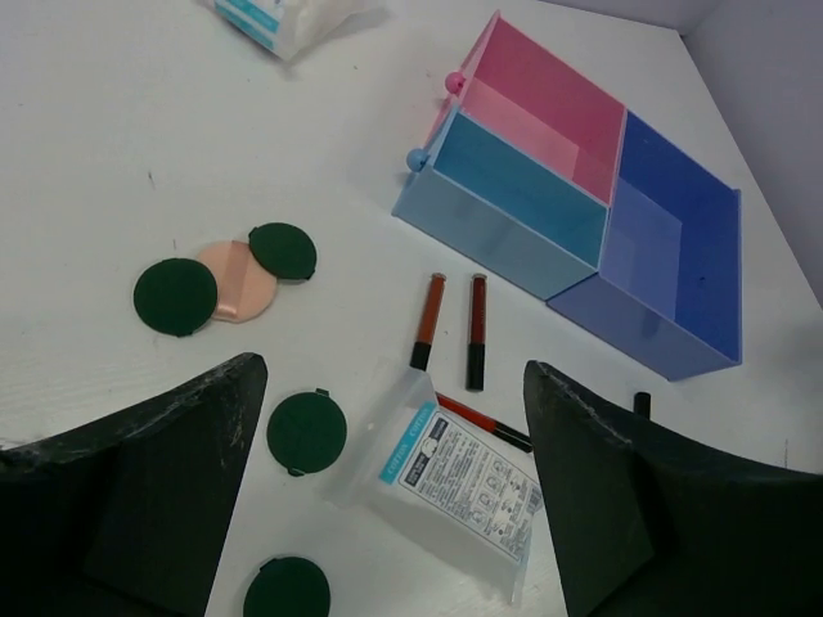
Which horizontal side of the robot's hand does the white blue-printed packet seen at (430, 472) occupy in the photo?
right
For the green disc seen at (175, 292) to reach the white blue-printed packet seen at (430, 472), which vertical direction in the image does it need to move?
down
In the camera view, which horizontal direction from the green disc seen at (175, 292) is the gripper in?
right
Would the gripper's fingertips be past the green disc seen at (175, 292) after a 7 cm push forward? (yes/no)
no
